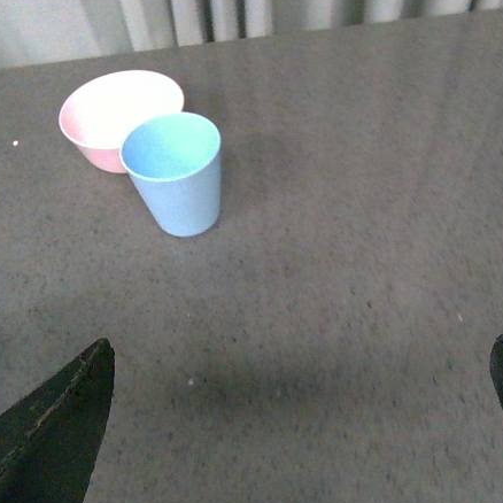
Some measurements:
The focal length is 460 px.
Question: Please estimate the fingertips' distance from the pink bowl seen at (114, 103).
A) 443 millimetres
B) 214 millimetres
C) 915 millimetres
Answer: A

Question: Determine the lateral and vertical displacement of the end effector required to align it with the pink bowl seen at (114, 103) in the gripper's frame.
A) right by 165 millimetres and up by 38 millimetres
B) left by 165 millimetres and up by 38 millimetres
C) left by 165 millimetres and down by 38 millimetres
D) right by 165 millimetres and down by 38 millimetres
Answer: C

